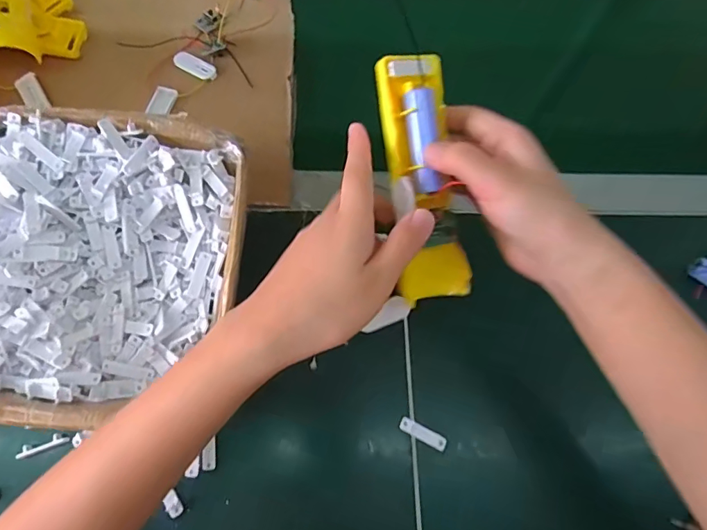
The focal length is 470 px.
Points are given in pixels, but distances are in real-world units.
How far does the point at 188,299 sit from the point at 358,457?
0.182 m

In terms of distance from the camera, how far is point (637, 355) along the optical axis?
0.874 feet

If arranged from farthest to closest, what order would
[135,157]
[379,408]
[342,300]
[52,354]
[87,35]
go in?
[87,35], [379,408], [135,157], [52,354], [342,300]

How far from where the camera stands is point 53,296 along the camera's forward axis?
326mm

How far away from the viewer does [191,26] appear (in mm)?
489

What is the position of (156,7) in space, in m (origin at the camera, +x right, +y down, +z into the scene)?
(-0.215, -0.280, 0.489)

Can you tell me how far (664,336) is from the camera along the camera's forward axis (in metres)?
0.252

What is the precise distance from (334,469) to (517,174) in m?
0.253

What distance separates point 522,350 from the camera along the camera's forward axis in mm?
468

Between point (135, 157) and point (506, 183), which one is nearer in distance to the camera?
point (506, 183)

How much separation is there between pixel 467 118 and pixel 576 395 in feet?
0.908

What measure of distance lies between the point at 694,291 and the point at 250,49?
48.4 centimetres

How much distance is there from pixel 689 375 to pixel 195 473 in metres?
0.319

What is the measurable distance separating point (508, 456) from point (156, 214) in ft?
1.298

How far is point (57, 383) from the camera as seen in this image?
0.980 feet

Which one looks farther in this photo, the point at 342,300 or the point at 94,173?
the point at 94,173

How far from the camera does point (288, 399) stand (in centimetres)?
37.7

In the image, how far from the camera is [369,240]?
26.6 centimetres

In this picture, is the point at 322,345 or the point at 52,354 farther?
the point at 52,354

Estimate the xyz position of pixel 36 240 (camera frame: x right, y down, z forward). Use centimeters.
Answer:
(-22.9, -1.8, 31.7)

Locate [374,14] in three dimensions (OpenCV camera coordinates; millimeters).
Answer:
(25, -320, 599)

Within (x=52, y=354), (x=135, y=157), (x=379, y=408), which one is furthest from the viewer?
(x=379, y=408)

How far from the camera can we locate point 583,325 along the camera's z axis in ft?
0.942
